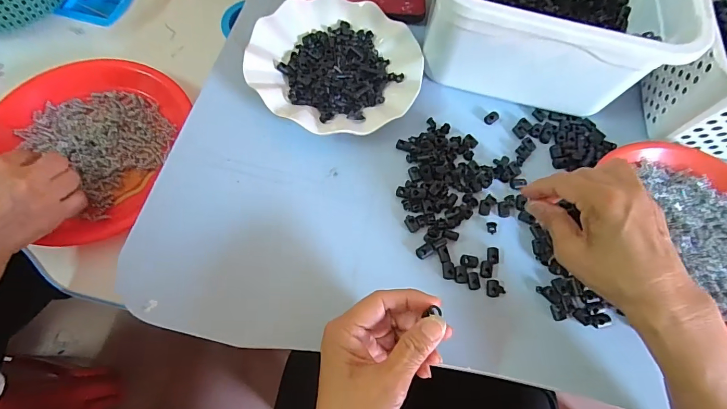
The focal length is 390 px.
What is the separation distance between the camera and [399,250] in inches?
14.38

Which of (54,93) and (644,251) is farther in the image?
(54,93)

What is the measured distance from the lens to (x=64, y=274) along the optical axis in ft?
1.306

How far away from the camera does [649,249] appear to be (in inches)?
11.16

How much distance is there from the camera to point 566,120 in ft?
1.462

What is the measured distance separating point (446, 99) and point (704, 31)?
0.223m

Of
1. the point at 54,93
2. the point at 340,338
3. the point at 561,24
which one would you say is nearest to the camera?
the point at 340,338

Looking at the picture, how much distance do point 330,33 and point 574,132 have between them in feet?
0.952

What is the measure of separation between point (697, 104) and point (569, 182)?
19.1cm

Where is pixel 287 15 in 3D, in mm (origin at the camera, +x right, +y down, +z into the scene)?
(-85, -210, 430)

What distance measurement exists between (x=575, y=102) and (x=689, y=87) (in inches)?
3.71

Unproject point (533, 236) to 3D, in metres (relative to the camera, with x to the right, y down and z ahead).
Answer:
(0.163, 0.031, 0.389)

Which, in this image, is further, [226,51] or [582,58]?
[226,51]

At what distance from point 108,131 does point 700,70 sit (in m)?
0.607

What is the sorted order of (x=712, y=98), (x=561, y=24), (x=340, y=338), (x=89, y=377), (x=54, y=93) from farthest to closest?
(x=89, y=377) > (x=54, y=93) > (x=712, y=98) > (x=561, y=24) > (x=340, y=338)

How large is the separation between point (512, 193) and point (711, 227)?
0.192m

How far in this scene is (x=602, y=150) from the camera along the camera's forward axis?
430mm

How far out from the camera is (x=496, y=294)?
0.361 meters

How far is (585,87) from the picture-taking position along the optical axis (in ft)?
1.360

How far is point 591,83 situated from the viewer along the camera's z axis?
407 millimetres

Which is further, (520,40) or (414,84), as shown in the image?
(414,84)

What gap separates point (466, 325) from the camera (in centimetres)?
35.1

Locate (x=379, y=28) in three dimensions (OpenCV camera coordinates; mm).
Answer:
(18, -199, 446)
